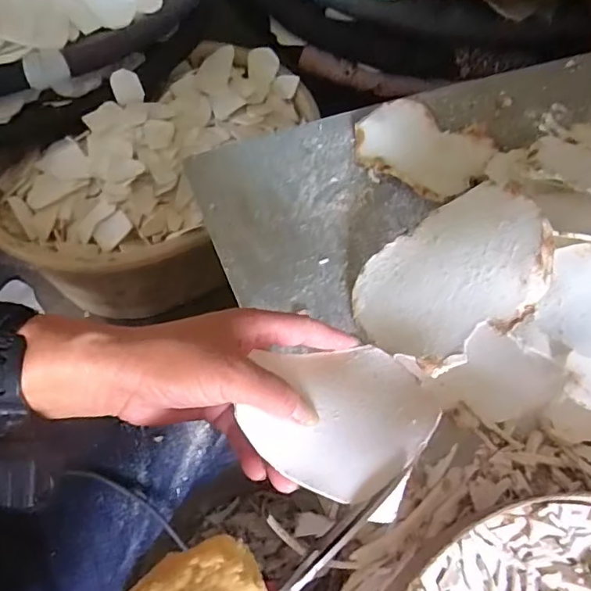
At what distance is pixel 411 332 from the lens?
1.259 feet

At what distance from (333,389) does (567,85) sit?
461 millimetres

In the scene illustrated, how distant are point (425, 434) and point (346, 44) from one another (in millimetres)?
935

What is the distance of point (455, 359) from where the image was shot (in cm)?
36.0

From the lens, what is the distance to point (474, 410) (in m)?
0.38

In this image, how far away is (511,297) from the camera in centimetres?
36.5

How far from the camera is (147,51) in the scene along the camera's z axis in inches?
37.91

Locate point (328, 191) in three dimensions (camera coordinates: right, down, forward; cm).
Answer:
(3.1, -9.7, 48.9)

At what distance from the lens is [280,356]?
0.32m

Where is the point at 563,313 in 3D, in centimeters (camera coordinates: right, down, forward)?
(18.1, 1.2, 35.6)

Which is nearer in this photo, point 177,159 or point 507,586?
point 507,586

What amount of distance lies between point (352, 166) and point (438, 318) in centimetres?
19.4

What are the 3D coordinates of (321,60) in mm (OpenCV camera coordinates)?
(50, -445, 999)

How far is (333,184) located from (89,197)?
49.1cm

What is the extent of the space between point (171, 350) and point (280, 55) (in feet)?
2.92

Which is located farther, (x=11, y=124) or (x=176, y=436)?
(x=11, y=124)

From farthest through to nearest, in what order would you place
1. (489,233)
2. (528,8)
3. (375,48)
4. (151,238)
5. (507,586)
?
(375,48)
(528,8)
(151,238)
(489,233)
(507,586)

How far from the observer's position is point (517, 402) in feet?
1.22

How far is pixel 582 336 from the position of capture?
34.8 cm

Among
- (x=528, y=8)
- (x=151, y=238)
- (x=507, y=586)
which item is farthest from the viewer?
(x=528, y=8)

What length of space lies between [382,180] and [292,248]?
0.377 feet

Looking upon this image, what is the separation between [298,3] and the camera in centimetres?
100.1

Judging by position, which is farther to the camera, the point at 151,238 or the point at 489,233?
the point at 151,238
